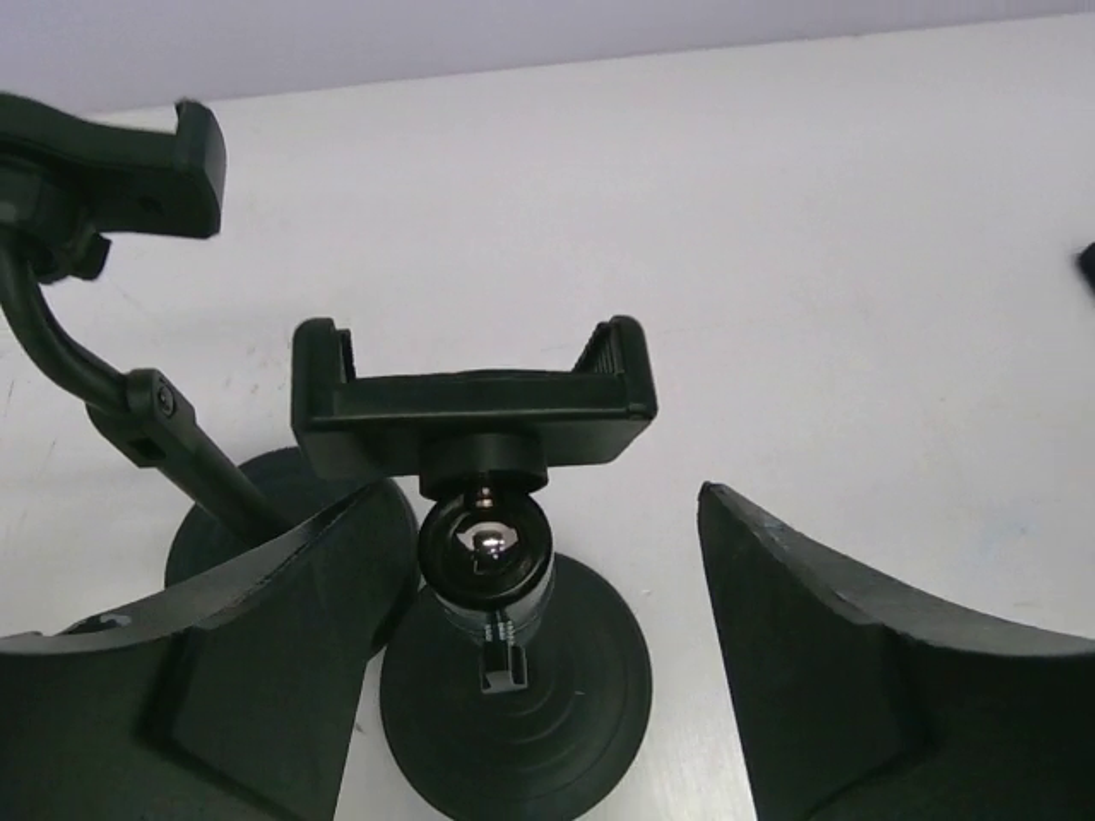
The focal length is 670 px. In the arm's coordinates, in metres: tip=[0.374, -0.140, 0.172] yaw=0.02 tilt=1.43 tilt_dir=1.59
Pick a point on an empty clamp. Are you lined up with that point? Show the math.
Empty clamp: at (471, 397)
Spot straight below the gripper: (543, 498)
Error right in the image ~ -0.013 m
Error up in the image ~ 0.007 m
Image right, in the arm's axes = (cos(yaw), sin(yaw)) = (cos(0.02), sin(0.02)) = (1.000, 0.020)
Image up, in the arm's axes = (-sin(yaw), cos(yaw)) = (-0.020, 1.000)
Move = error right * image right + error up * image up = -0.013 * (1.000, 0.020) + 0.007 * (-0.020, 1.000) = (-0.013, 0.007) m
New position = tip + move = (0.374, -0.140) + (-0.013, 0.007) = (0.361, -0.133) m
Length of the move = sqrt((-0.013)**2 + 0.007**2) = 0.015 m
Lined up (within 0.02 m)? 0.015 < 0.02, so yes
